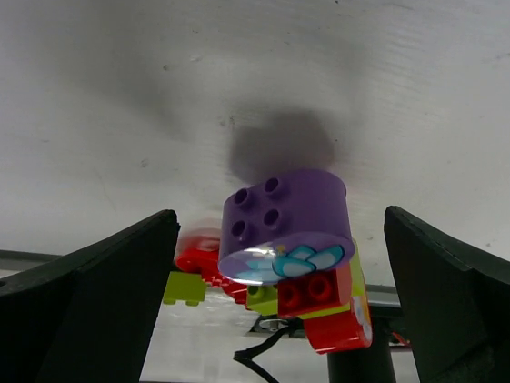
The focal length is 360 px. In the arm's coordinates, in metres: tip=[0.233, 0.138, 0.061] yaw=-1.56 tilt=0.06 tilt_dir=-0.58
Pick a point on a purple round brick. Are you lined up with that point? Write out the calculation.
Purple round brick: pixel (284, 221)
Where the gripper would land: (280, 215)
Gap right in the image ≈ 0.001 m
Gap up in the image ≈ 0.003 m
Image right, in the arm's axes = (cos(yaw), sin(yaw)) = (cos(-1.56), sin(-1.56)) = (0.011, -1.000)
Image up, in the arm's axes = (-sin(yaw), cos(yaw)) = (1.000, 0.011)
Move = gap right * image right + gap up * image up = 0.001 * (0.011, -1.000) + 0.003 * (1.000, 0.011) = (0.003, -0.001) m
Goal = tip + move = (0.233, 0.138) + (0.003, -0.001) = (0.236, 0.137) m
Distance to move = sqrt(0.003^2 + (-0.001)^2) = 0.003 m
Lined up (within 0.02 m)? 0.003 < 0.02, so yes
